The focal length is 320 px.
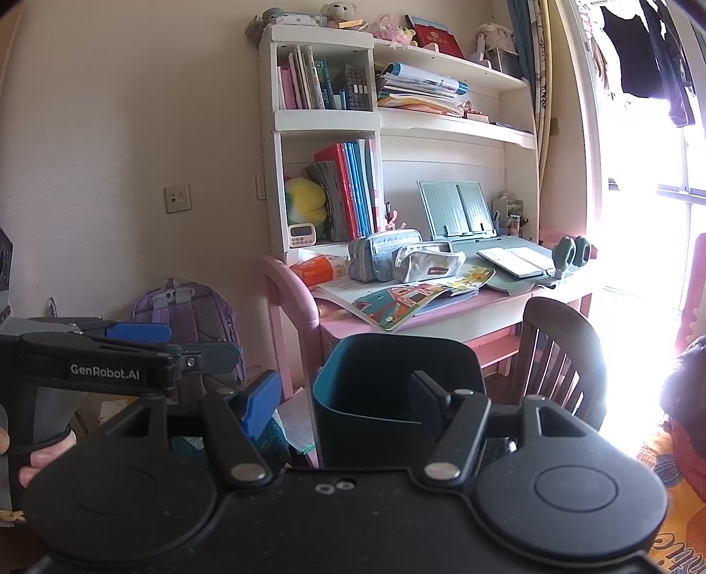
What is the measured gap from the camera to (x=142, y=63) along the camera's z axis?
0.702m

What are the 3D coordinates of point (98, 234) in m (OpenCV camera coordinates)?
(-0.791, -0.212, 0.816)

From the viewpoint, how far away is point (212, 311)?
3.035 ft

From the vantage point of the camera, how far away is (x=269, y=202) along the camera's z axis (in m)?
0.954

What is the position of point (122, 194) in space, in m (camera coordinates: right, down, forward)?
(-0.702, -0.332, 0.818)

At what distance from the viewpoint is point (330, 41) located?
0.722 metres

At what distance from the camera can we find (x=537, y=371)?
62.0 cm

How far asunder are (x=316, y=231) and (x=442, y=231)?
1.441ft

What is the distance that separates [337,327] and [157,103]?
0.907 m

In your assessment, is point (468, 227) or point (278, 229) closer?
point (278, 229)

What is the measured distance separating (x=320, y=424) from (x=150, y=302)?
2.484 ft

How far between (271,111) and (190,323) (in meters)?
0.634

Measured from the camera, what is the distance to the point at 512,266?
2.617 feet

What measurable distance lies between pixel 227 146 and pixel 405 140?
627mm

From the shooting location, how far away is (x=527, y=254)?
0.899 metres

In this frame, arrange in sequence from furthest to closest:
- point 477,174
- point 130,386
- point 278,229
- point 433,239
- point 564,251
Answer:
point 477,174 > point 433,239 > point 278,229 > point 564,251 > point 130,386

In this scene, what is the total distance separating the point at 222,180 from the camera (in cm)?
93.6

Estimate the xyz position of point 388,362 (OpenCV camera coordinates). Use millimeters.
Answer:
(74, 105, 560)

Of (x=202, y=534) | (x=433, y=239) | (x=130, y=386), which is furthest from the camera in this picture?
(x=433, y=239)

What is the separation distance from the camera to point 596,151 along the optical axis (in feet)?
3.287

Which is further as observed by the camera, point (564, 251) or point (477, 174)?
point (477, 174)

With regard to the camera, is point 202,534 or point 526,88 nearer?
point 202,534

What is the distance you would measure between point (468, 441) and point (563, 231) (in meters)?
1.495
